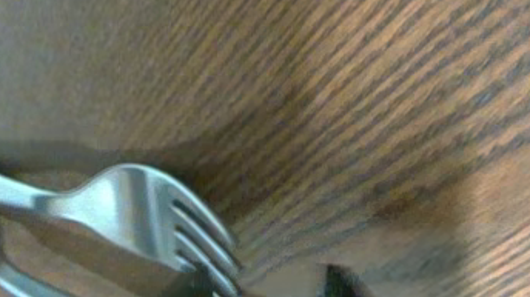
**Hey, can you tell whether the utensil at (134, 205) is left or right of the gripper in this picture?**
left

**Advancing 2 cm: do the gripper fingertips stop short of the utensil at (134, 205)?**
yes

